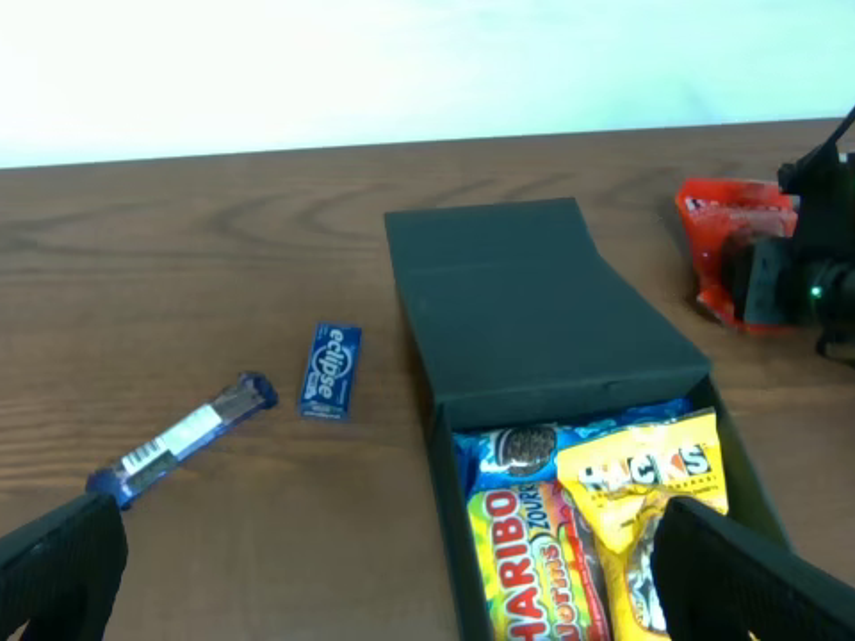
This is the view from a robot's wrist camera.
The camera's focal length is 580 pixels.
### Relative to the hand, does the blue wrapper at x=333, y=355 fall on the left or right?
Left.

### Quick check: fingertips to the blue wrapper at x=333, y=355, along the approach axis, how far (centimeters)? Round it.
34 centimeters.

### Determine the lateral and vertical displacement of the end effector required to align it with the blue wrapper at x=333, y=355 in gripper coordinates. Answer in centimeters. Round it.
Left 4 centimeters, down 16 centimeters.

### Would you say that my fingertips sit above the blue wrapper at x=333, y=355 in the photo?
No.

